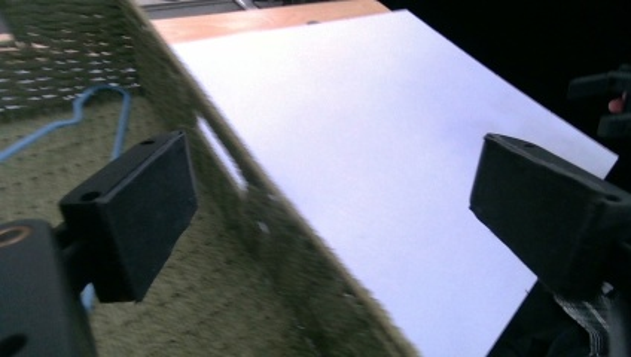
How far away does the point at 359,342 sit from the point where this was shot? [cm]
17.0 centimeters from the camera.
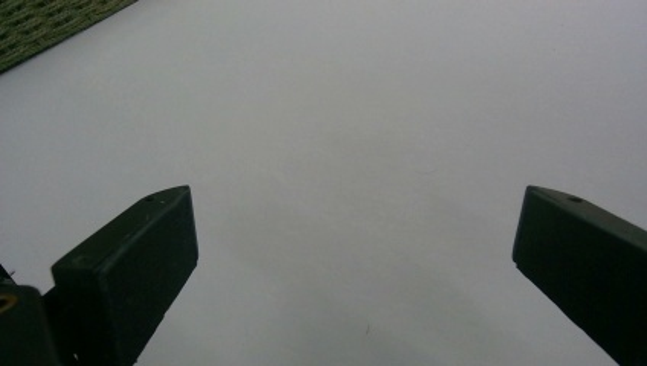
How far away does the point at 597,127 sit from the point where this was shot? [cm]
22.9 centimeters from the camera.
